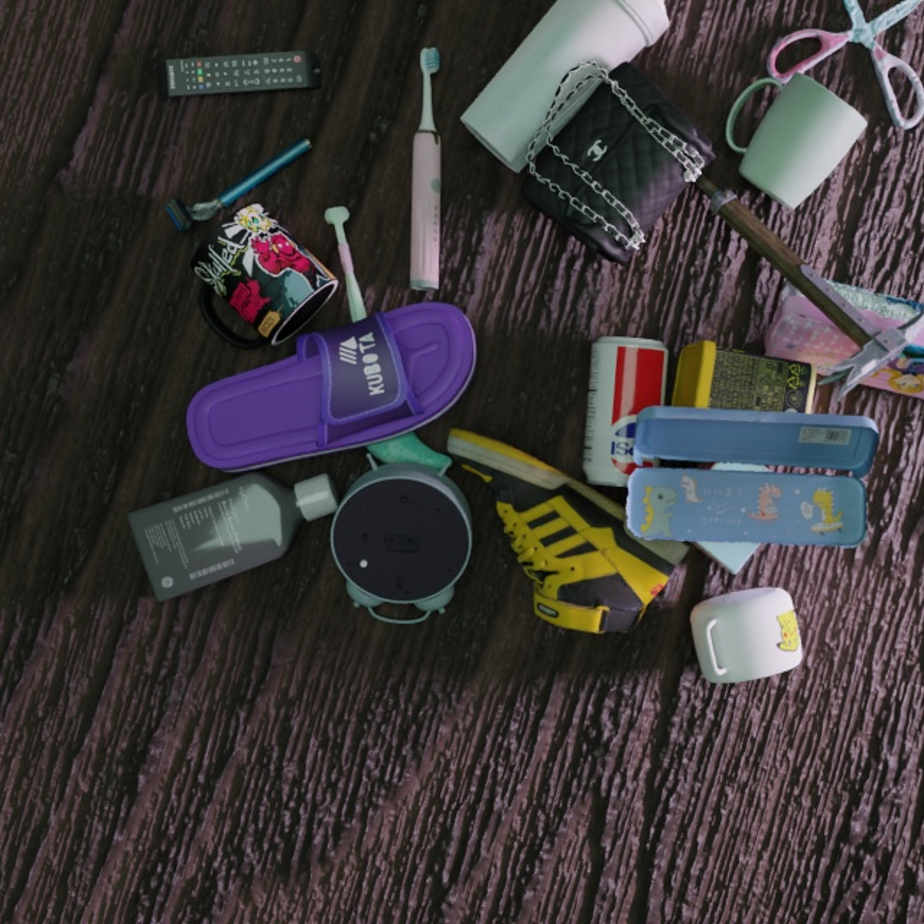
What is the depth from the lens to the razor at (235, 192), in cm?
120.5
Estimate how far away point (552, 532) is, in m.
1.142
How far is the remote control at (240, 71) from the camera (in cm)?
120.7
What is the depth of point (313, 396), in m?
1.110
